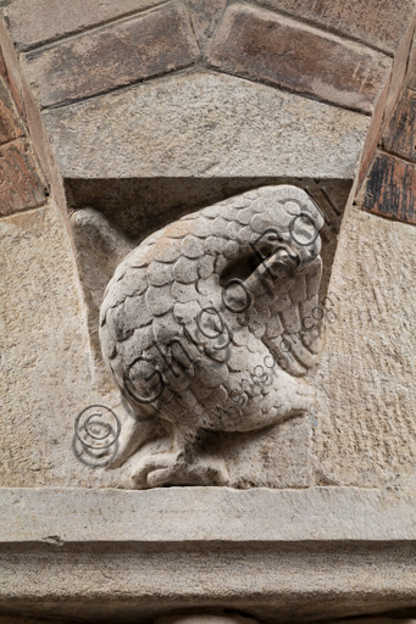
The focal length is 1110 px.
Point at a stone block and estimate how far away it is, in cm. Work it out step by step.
Location: (205, 132)
Edge pixels: (49, 132), (366, 132)
Apparent size = 366 - 49 = 317 px
Real size ≈ 44.9 cm
Depth = focal length · real size / apparent size = 1110 · 44.9 / 317 = 157.2 cm
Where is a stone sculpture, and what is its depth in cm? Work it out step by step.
Location: (215, 329)
Edge pixels: (144, 485), (281, 185)
Apparent size = √((281 - 144)² + (485 - 185)²) = 330 px
Real size ≈ 45.1 cm
Depth = focal length · real size / apparent size = 1110 · 45.1 / 330 = 151.7 cm
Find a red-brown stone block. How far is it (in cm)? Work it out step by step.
Location: (298, 57)
Edge pixels: (216, 32), (382, 85)
Apparent size = √((382 - 216)² + (85 - 32)²) = 174 px
Real size ≈ 25.3 cm
Depth = focal length · real size / apparent size = 1110 · 25.3 / 174 = 161.4 cm
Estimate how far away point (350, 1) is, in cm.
164.2
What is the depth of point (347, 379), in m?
1.642
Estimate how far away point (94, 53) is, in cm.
160.2
